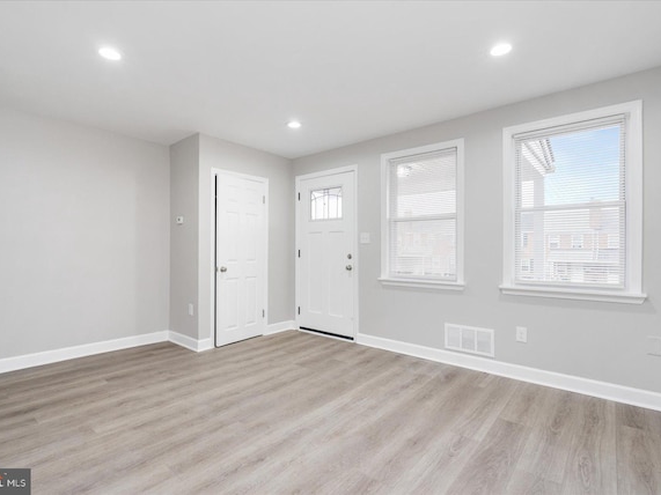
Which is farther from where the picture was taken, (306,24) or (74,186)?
(74,186)

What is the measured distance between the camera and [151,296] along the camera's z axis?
4.19 metres

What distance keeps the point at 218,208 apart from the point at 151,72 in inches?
68.5

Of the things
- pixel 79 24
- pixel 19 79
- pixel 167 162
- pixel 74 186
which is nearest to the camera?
pixel 79 24

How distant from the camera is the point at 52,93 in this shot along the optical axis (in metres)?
2.86

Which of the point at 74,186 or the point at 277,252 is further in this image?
the point at 277,252

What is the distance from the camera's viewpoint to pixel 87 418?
2.32 metres

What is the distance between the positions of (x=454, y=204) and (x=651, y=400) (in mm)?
2165

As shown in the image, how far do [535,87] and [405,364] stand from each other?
2.78 metres

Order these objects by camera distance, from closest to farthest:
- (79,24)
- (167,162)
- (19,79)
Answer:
(79,24) < (19,79) < (167,162)

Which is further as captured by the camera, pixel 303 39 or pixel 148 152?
pixel 148 152

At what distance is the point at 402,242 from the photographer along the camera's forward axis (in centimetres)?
399

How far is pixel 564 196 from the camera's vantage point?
9.73 ft

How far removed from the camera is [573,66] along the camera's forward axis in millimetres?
2570

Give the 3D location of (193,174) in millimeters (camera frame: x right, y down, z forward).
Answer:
(-1625, -872, 3968)

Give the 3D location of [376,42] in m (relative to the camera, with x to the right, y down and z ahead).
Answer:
(0.30, -1.36, 2.26)

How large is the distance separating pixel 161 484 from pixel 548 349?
3.05 m

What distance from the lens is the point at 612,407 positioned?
2589 millimetres

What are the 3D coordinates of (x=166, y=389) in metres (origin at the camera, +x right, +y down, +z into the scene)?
(-1.40, 1.20, 2.83)

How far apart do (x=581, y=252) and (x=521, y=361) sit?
108cm

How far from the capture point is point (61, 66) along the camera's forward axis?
8.05ft

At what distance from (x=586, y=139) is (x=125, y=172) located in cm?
472

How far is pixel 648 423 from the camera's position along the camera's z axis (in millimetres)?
2354
